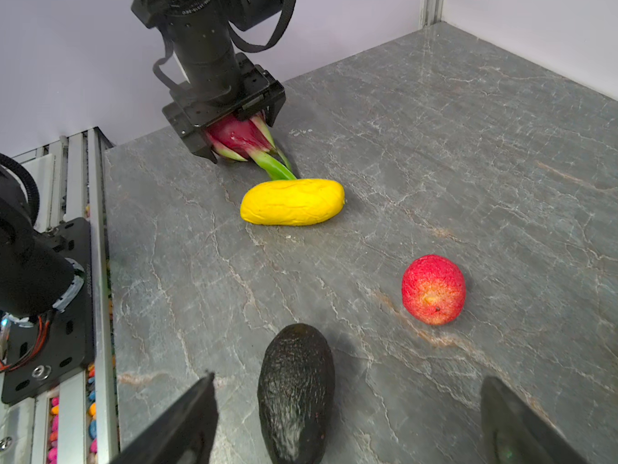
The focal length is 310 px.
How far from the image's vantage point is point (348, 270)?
1.059 ft

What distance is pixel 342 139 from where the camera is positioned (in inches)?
17.78

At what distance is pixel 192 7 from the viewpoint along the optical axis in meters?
0.276

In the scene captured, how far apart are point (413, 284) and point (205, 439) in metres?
0.196

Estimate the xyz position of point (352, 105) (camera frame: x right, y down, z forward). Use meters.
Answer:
(0.074, -0.197, 0.498)

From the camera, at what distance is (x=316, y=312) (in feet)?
0.994

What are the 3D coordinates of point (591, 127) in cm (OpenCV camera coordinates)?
(39.0, -13.5, 37.2)

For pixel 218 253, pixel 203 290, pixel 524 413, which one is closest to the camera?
pixel 524 413

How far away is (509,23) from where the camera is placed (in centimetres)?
51.7

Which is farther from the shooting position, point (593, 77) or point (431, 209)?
point (593, 77)

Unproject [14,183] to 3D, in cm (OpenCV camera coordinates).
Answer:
(-26.5, -4.2, 31.5)

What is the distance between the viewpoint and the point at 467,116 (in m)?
0.431

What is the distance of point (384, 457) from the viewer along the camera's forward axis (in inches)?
8.91

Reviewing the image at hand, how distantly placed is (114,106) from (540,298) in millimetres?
685

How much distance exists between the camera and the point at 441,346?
0.853 feet

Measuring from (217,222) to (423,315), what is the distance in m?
0.267

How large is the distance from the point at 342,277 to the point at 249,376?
0.120m

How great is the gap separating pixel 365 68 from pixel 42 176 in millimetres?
555

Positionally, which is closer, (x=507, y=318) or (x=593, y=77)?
(x=507, y=318)

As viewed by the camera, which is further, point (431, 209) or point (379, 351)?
point (431, 209)

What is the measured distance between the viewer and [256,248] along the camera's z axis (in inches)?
14.28

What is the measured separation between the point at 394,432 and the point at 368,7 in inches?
27.44

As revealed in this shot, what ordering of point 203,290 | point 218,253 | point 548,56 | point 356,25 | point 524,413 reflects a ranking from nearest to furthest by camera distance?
point 524,413 < point 203,290 < point 218,253 < point 548,56 < point 356,25
